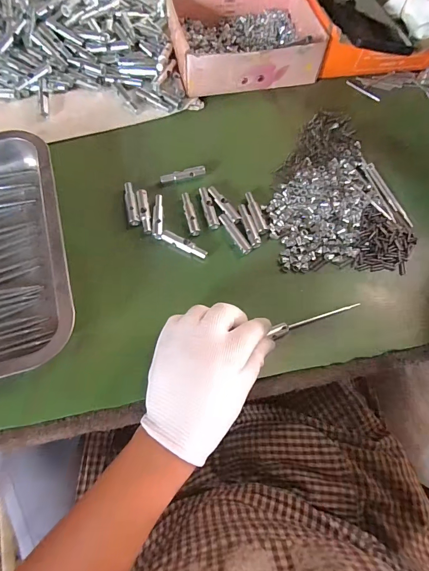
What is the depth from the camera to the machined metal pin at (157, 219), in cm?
35.4
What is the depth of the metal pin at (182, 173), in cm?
37.1
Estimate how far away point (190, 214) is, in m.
0.352
